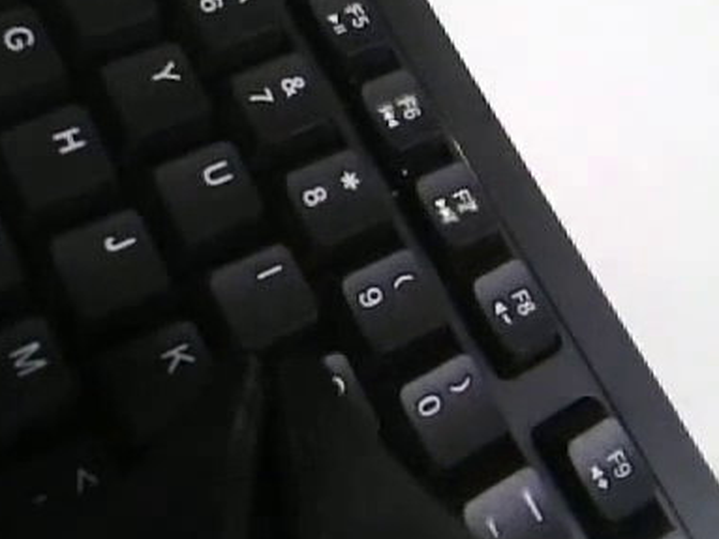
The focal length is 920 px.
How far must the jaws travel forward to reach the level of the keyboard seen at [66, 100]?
44 millimetres or so.
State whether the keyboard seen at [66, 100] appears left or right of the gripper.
Left, I think.
